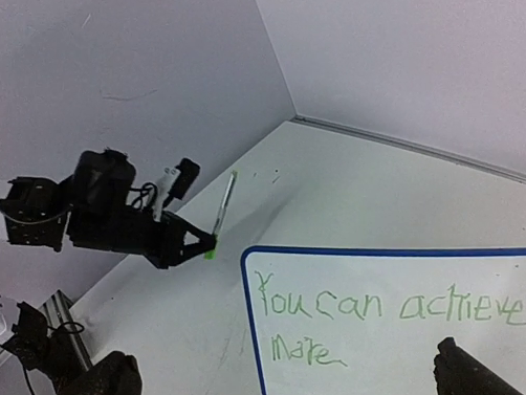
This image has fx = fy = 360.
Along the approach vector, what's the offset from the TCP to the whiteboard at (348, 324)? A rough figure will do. 172 mm
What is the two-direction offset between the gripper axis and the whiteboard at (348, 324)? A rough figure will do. Right 59 mm, down 167 mm
